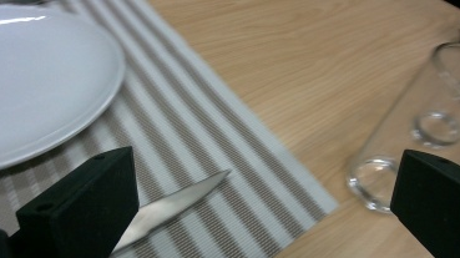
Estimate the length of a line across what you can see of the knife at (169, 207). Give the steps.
True span ≈ 1.5 cm
Edge pixels: (163, 198), (175, 216)
Span in pixels = √((175 − 163)² + (216 − 198)²) = 22 px
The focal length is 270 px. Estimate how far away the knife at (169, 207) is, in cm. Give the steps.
Distance from the camera = focal length × true span ÷ span in pixels = 270 × 1.5 ÷ 22 = 18.4 cm
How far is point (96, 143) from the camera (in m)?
0.211
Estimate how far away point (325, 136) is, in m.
0.250
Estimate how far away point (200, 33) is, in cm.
32.4
